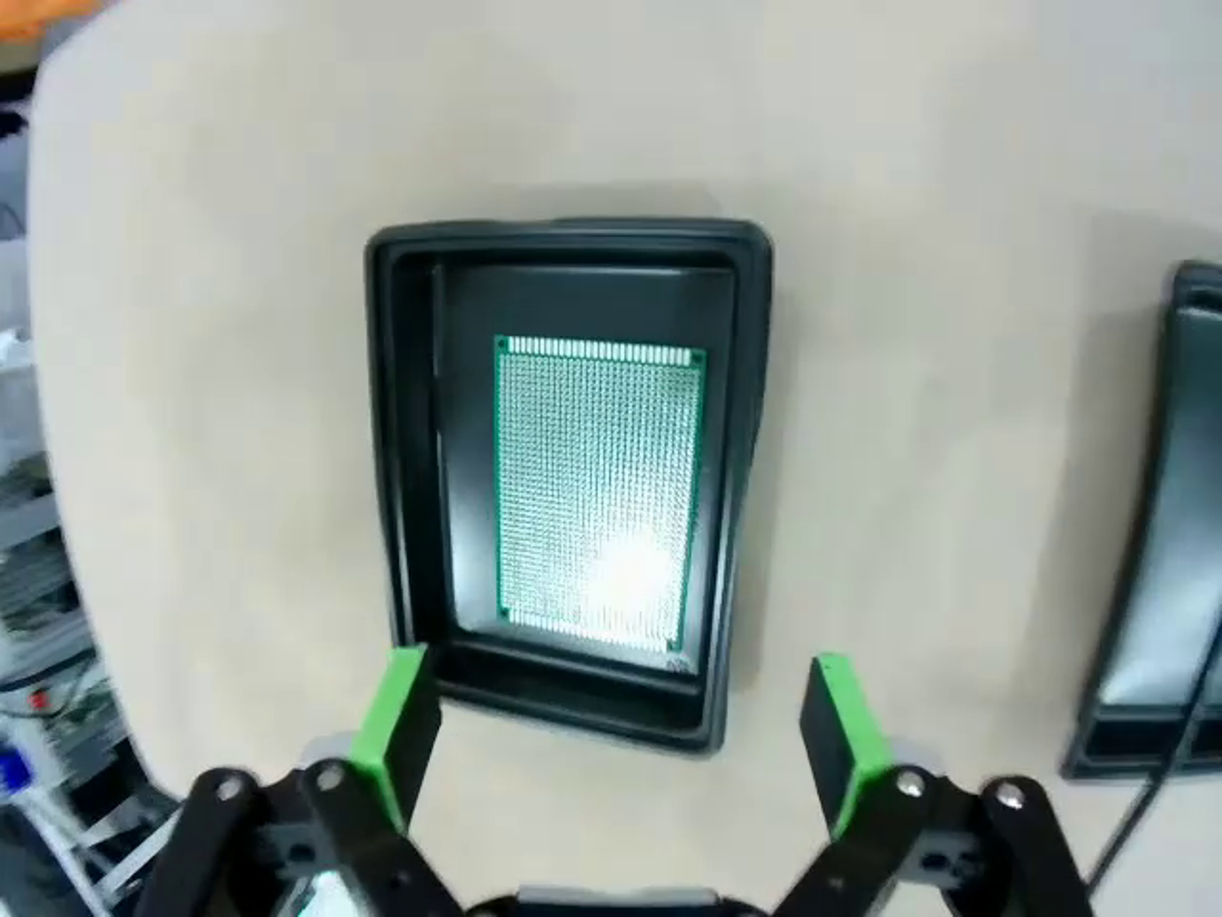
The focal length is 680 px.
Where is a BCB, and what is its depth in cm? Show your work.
Pixel: (598, 488)
Opposite edges: (494, 499), (695, 507)
Size in pixels = sqrt((695 - 494)^2 + (507 - 499)^2) = 201 px
Real size: about 8.0 cm
Distance = focal length * real size / size in pixels = 680 * 8.0 / 201 = 27.1 cm
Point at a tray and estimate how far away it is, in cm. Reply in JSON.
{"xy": [401, 476], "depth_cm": 25.0}
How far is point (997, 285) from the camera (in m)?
0.192
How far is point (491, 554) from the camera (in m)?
0.279
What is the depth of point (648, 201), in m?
0.220
